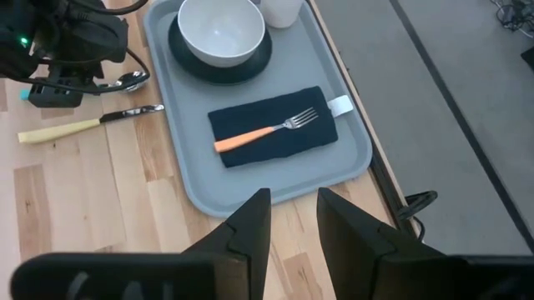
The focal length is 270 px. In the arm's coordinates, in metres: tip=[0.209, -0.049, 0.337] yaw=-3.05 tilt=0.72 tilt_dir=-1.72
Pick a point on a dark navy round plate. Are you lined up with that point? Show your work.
Dark navy round plate: pixel (232, 75)
Where the gripper would land if lowered vertically: (227, 232)
Offset right in the picture ~ -0.008 m
Offset up in the picture ~ 0.274 m
Picture right, in the arm's axes = (cos(yaw), sin(yaw)) = (cos(-3.05), sin(-3.05)) = (-0.996, -0.091)
Picture up, in the arm's axes = (-sin(yaw), cos(yaw)) = (0.091, -0.996)
Move = offset right * picture right + offset up * picture up = -0.008 * (-0.996, -0.091) + 0.274 * (0.091, -0.996) = (0.033, -0.272) m
Goal = tip + move = (0.209, -0.049) + (0.033, -0.272) = (0.242, -0.321) m
Length of the move = sqrt(0.033**2 + (-0.272)**2) = 0.274 m
Lined up (within 0.02 m)? 0.274 >= 0.02, so no
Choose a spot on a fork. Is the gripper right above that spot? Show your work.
Fork: pixel (297, 121)
Where the gripper would land if lowered vertically: (227, 232)
Offset right in the picture ~ 0.122 m
Offset up in the picture ~ 0.207 m
Picture right, in the arm's axes = (cos(yaw), sin(yaw)) = (cos(-3.05), sin(-3.05)) = (-0.996, -0.091)
Picture up, in the arm's axes = (-sin(yaw), cos(yaw)) = (0.091, -0.996)
Move = offset right * picture right + offset up * picture up = 0.122 * (-0.996, -0.091) + 0.207 * (0.091, -0.996) = (-0.103, -0.217) m
Goal = tip + move = (0.209, -0.049) + (-0.103, -0.217) = (0.106, -0.266) m
Length of the move = sqrt((-0.103)**2 + (-0.217)**2) = 0.240 m
Lined up (within 0.02 m)? 0.240 >= 0.02, so no
